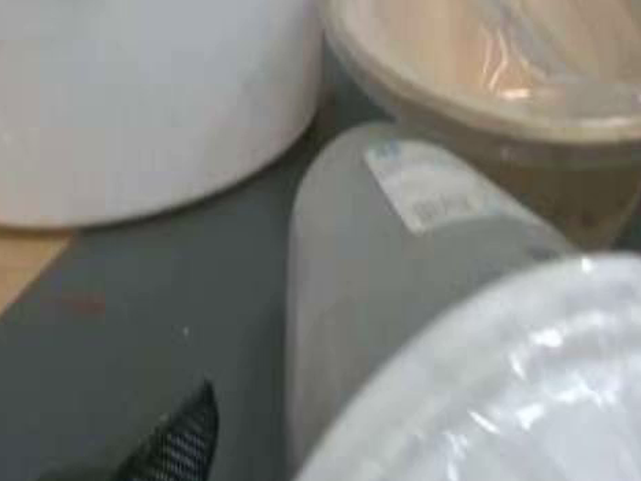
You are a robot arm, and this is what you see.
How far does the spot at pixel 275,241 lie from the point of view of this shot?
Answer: Looks like 27 cm.
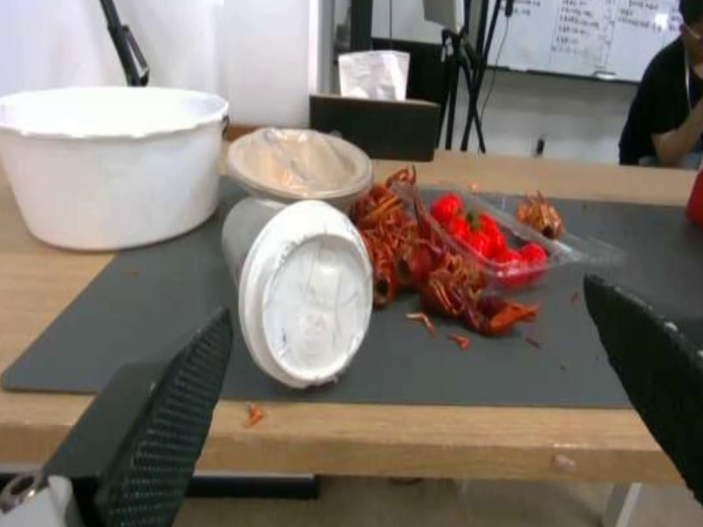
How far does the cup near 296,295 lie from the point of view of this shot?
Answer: Looks like 25 cm.
